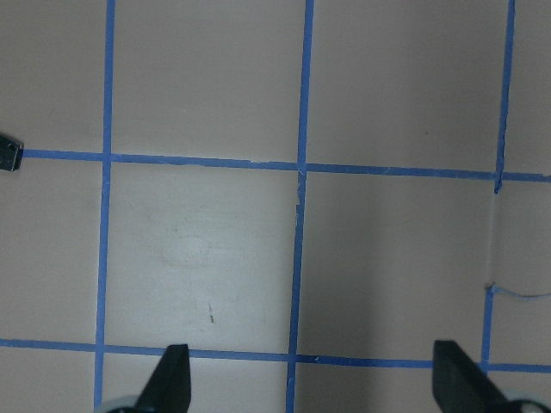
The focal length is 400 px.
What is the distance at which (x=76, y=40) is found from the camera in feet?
1.592

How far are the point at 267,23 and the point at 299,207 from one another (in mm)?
227

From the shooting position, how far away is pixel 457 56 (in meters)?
0.484

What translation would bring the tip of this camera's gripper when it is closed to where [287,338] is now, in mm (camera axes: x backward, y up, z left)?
(-341, -106, 1)

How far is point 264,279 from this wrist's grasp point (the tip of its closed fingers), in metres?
0.340

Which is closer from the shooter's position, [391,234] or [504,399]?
[504,399]

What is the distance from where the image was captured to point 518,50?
0.484 m

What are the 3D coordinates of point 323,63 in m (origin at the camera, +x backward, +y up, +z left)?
(-0.486, 0.176, -0.055)

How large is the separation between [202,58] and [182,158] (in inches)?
4.87

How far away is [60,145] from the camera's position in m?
0.491

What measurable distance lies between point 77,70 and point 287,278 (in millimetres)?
363

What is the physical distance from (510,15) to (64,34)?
1.779 ft

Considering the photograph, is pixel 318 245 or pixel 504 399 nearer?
pixel 504 399

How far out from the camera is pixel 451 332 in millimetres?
500

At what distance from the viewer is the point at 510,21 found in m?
0.482

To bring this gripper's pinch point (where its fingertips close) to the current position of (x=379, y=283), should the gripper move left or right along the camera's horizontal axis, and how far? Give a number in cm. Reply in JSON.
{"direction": "right", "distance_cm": 11.4}

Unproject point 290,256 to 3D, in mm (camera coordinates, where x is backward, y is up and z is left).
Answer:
(-496, -61, -16)

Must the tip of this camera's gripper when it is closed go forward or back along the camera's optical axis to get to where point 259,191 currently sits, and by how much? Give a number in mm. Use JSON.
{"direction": "forward", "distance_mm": 332}

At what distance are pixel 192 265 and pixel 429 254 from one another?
0.966ft

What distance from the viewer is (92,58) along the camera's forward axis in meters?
0.486

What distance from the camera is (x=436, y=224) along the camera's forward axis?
494mm

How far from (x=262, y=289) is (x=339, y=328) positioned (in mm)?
109

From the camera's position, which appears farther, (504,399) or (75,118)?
(75,118)

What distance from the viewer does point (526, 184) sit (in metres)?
0.491

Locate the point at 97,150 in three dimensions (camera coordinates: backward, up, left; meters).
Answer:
(-0.491, 0.071, 0.221)
